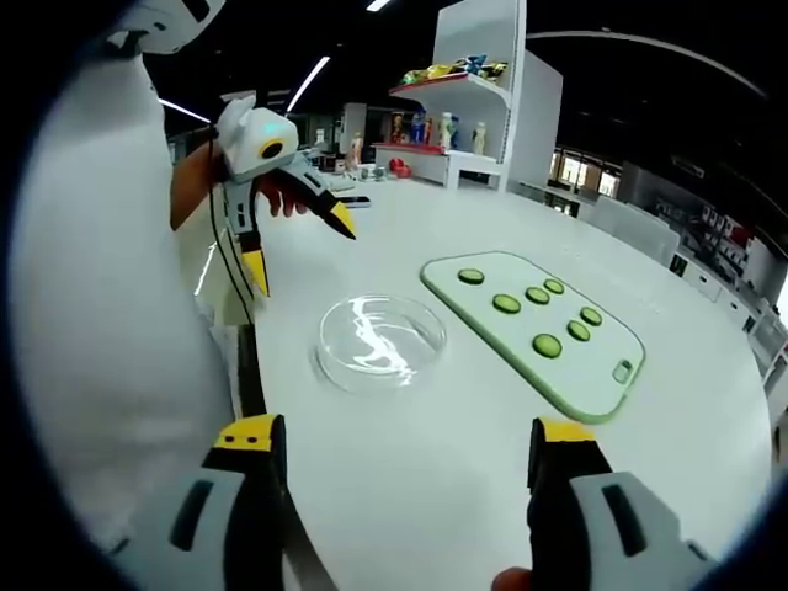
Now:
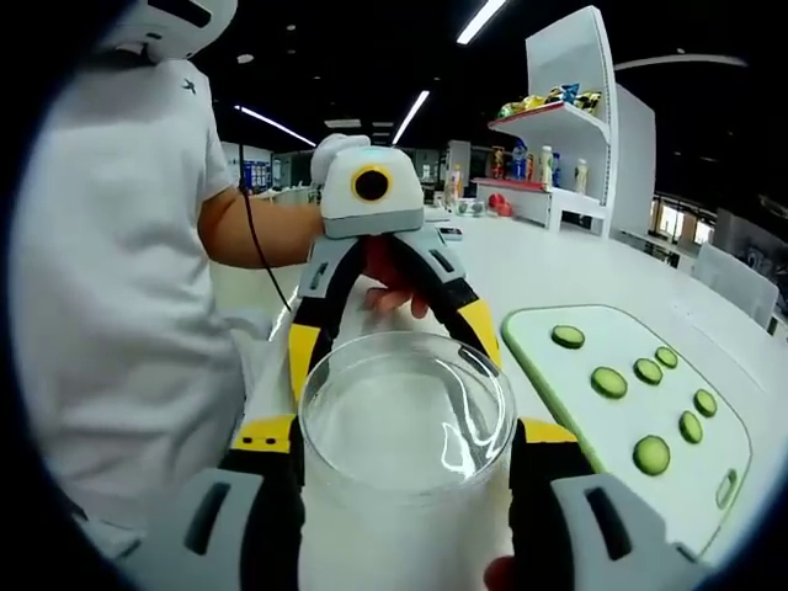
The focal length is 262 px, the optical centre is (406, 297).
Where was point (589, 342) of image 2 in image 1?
[488, 279]
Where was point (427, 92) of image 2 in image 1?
[328, 58]
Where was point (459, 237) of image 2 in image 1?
[368, 204]
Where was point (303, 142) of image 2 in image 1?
[197, 119]
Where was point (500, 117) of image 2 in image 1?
[402, 84]
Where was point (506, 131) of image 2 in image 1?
[407, 96]
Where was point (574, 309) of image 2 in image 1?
[475, 257]
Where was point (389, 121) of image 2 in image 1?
[286, 89]
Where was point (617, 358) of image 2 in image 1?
[511, 288]
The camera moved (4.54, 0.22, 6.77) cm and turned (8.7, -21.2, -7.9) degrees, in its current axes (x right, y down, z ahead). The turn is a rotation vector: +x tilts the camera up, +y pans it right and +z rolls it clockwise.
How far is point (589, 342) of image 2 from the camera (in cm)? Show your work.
Same point in image 1: (488, 279)
Lens distortion: too large to triangulate
Depth ≈ 19.5 cm
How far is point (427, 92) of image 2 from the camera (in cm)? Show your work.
Same point in image 1: (328, 58)
Lens distortion: too large to triangulate
Depth ≈ 355.1 cm
